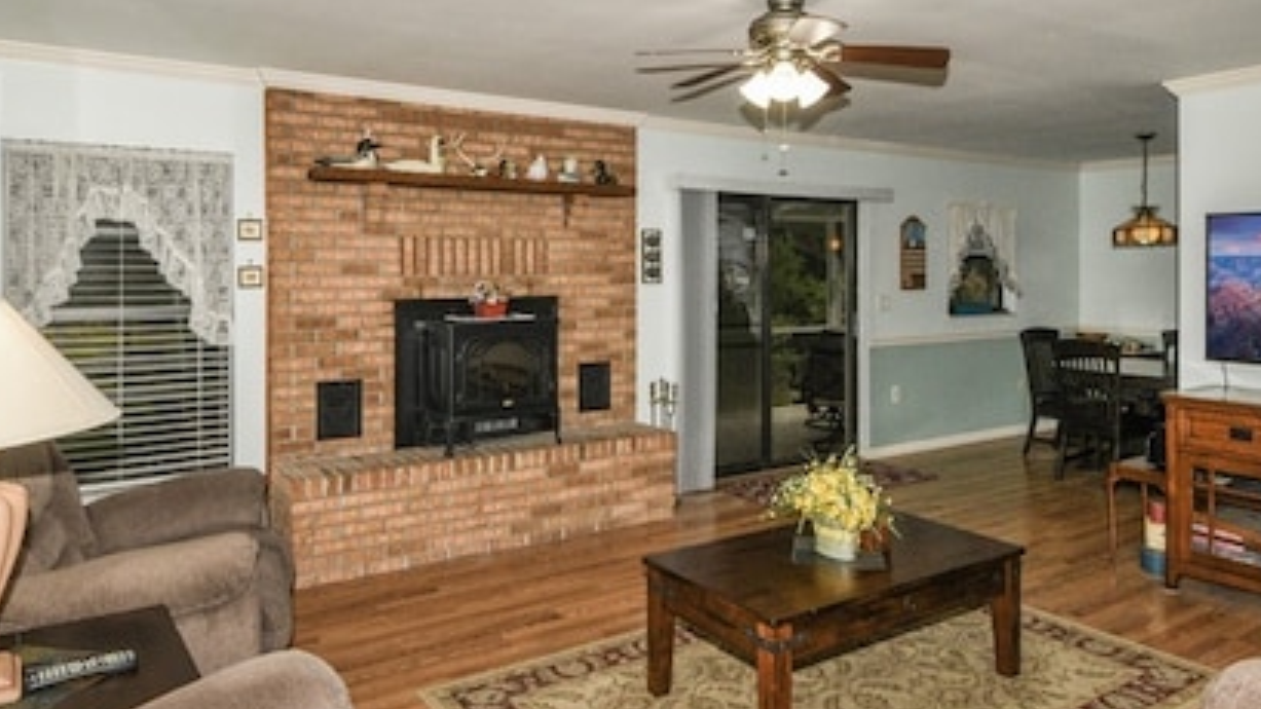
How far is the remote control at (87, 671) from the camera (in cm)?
187.4
